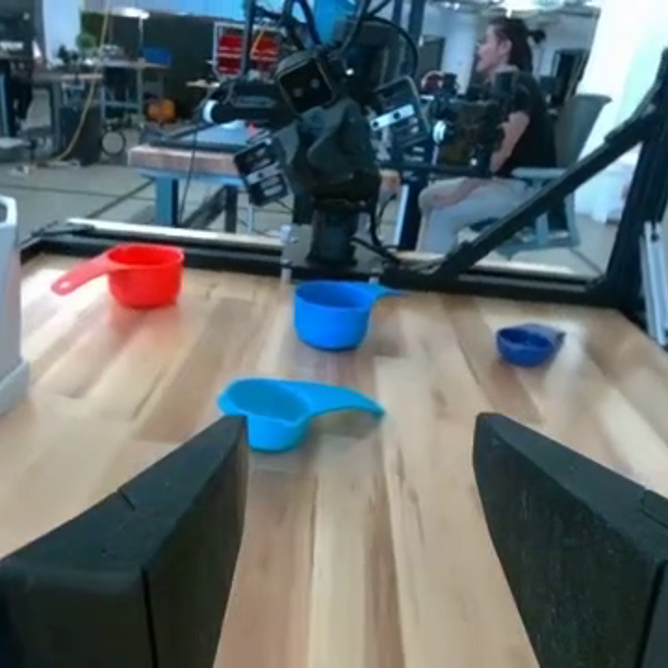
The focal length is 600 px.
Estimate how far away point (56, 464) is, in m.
0.376
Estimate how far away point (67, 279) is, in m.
0.585
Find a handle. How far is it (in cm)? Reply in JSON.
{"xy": [97, 268], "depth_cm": 60.1}
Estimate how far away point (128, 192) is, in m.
4.134
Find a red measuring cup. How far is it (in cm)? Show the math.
Position in the image: (138, 266)
Edge pixels: (70, 270), (181, 279)
Size in the image = sqrt((181 - 70)^2 + (279 - 270)^2) = 111 px
Physical size: about 10.9 cm
Distance = focal length * physical size / size in the image = 600 * 10.9 / 111 = 58.9 cm
